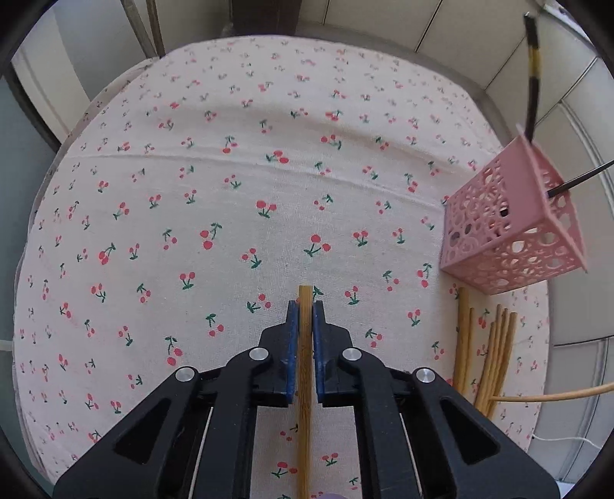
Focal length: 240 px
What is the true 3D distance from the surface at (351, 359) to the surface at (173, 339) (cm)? The distance is about 11.2 cm.
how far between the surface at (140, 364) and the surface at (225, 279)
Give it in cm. Around 8.5 cm, point to point.
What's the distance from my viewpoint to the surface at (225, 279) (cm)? Its depth is about 13.9 cm.
